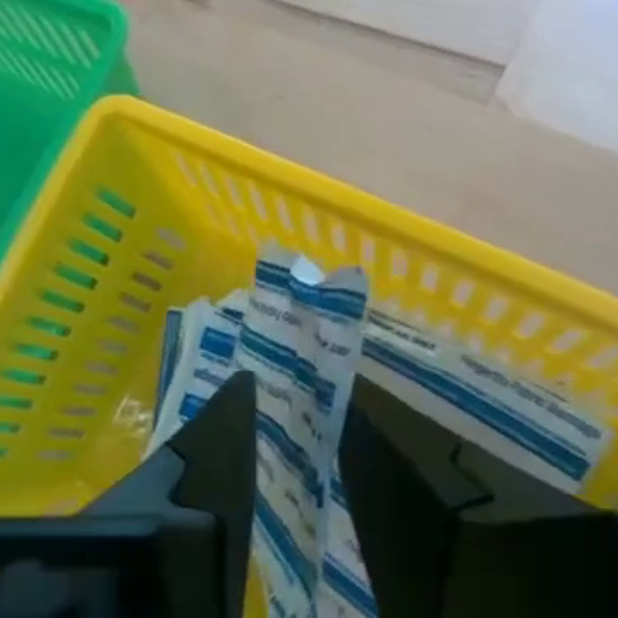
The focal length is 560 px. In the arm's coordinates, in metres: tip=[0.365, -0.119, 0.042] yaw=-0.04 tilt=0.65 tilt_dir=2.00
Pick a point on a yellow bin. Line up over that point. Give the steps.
Yellow bin: at (50, 344)
Spot straight below the gripper: (318, 402)
Offset right in the picture ≈ -0.069 m
Offset up in the picture ≈ 0.015 m
Picture right, in the arm's axes = (cos(yaw), sin(yaw)) = (cos(-0.04), sin(-0.04)) = (0.999, -0.040)
Picture up, in the arm's axes = (-sin(yaw), cos(yaw)) = (0.040, 0.999)
Move = offset right * picture right + offset up * picture up = -0.069 * (0.999, -0.040) + 0.015 * (0.040, 0.999) = (-0.068, 0.018) m
New position = tip + move = (0.365, -0.119) + (-0.068, 0.018) = (0.297, -0.101) m
Distance to move = sqrt((-0.068)^2 + 0.018^2) = 0.070 m
Lined up to begin with (within 0.02 m)? 0.070 >= 0.02, so no
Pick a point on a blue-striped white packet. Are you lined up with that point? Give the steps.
Blue-striped white packet: at (297, 335)
Spot straight below the gripper: (318, 402)
Offset right in the picture ≈ -0.004 m
Offset up in the picture ≈ 0.015 m
Picture right, in the arm's axes = (cos(yaw), sin(yaw)) = (cos(-0.04), sin(-0.04)) = (0.999, -0.040)
Picture up, in the arm's axes = (-sin(yaw), cos(yaw)) = (0.040, 0.999)
Move = offset right * picture right + offset up * picture up = -0.004 * (0.999, -0.040) + 0.015 * (0.040, 0.999) = (-0.003, 0.015) m
New position = tip + move = (0.365, -0.119) + (-0.003, 0.015) = (0.362, -0.104) m
Distance to move = sqrt((-0.003)^2 + 0.015^2) = 0.015 m
Lined up (within 0.02 m)? 0.015 < 0.02, so yes
